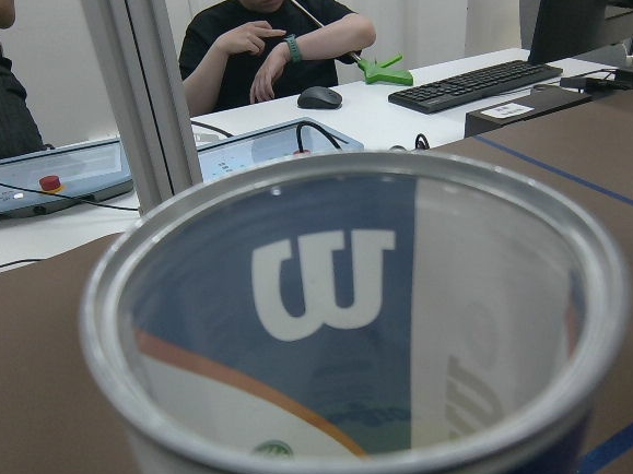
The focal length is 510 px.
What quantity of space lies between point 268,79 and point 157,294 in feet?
4.022

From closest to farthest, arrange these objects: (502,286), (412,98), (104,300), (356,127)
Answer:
(104,300)
(502,286)
(356,127)
(412,98)

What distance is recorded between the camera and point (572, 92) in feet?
3.006

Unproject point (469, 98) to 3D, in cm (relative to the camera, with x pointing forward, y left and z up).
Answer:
(112.2, -34.0, 30.7)

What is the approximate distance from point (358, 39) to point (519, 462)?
138.9 cm

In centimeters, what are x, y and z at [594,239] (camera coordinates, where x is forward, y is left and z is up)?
(13.0, -7.2, -0.1)

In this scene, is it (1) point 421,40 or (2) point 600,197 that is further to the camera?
(1) point 421,40

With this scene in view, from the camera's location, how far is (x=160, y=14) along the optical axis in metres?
0.421

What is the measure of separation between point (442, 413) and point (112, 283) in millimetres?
98

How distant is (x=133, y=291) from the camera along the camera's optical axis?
12.3cm

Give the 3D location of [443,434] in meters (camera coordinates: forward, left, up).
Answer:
(0.146, -0.037, -0.057)

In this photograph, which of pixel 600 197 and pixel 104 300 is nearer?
pixel 104 300

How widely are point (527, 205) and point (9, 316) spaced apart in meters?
0.424

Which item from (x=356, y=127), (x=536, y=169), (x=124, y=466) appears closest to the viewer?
(x=124, y=466)

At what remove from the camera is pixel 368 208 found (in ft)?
0.542

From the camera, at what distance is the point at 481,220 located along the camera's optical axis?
5.87 inches

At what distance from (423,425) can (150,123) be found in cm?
38.6

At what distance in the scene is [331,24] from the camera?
1347 millimetres

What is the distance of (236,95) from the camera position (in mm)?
1383

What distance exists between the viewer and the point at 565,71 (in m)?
1.256

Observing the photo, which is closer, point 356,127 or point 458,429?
point 458,429

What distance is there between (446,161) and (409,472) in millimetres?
111

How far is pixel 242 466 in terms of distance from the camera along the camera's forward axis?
0.234 feet
